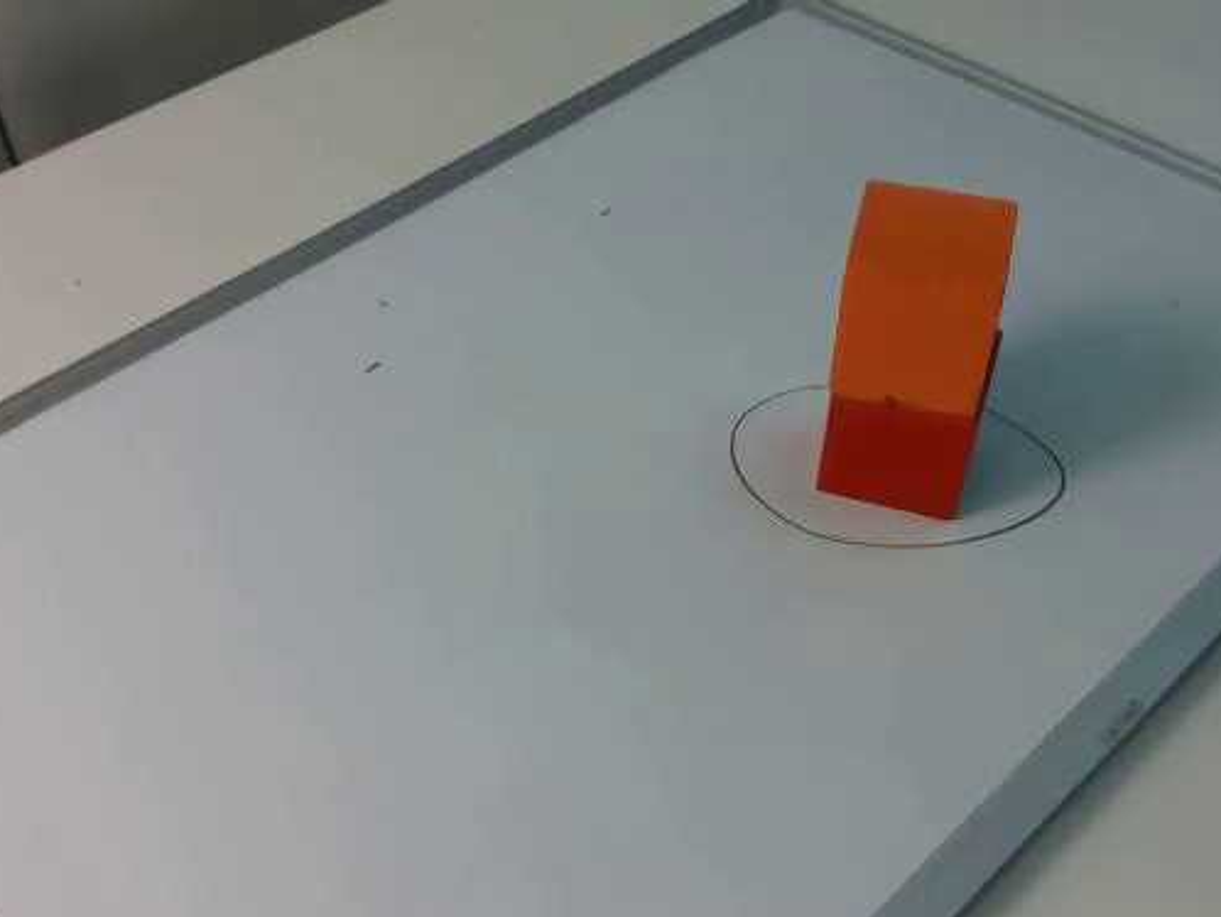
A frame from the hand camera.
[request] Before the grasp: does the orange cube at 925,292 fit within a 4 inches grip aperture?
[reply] Yes
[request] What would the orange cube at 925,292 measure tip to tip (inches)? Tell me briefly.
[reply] 4.4 inches.
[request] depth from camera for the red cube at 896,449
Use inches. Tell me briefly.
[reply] Looks like 20.3 inches.
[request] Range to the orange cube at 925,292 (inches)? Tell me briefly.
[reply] About 18.5 inches.
